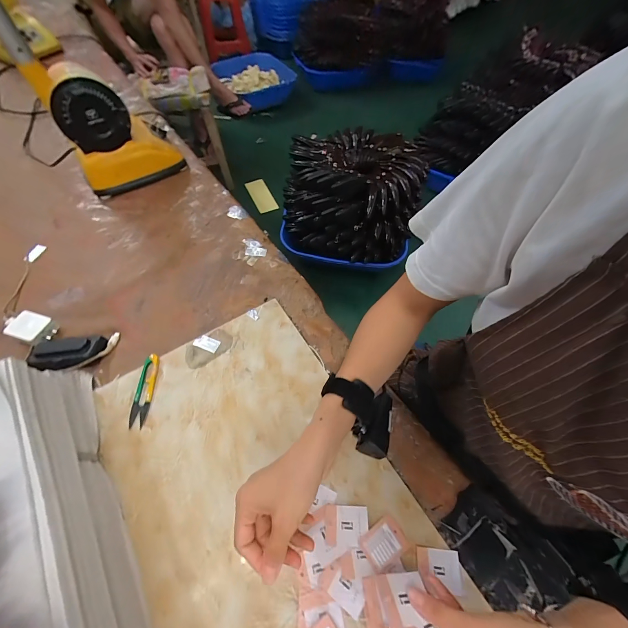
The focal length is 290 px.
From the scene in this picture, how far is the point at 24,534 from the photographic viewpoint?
25.2cm

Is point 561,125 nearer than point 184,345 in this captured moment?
Yes

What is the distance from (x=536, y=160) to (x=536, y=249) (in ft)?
0.19

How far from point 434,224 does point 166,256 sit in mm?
499

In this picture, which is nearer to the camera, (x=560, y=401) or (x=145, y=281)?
(x=560, y=401)

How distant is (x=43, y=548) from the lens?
0.827 feet

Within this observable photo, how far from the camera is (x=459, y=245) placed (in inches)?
10.16

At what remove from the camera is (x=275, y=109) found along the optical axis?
217.1 cm

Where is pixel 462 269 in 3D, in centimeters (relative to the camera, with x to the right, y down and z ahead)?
(13.6, -4.1, 26.8)

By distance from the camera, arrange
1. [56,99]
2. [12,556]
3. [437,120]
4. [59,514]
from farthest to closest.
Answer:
[437,120], [56,99], [59,514], [12,556]

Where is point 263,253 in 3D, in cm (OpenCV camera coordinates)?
(-9.8, -11.9, 56.8)

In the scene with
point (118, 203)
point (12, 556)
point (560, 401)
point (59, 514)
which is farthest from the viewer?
point (118, 203)

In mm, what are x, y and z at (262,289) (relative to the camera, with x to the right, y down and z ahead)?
(-93, -44, 524)

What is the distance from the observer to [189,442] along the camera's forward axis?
38.8cm

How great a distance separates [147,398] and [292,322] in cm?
23.9

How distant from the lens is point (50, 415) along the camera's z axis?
33.2 cm

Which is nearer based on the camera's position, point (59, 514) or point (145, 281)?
point (59, 514)

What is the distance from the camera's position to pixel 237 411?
0.41 meters

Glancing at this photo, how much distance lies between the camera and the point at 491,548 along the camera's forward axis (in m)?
0.35

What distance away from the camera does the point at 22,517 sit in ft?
0.85

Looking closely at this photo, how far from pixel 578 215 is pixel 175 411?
46.6 cm

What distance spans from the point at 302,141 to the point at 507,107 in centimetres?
103.5

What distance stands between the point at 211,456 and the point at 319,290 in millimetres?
1191
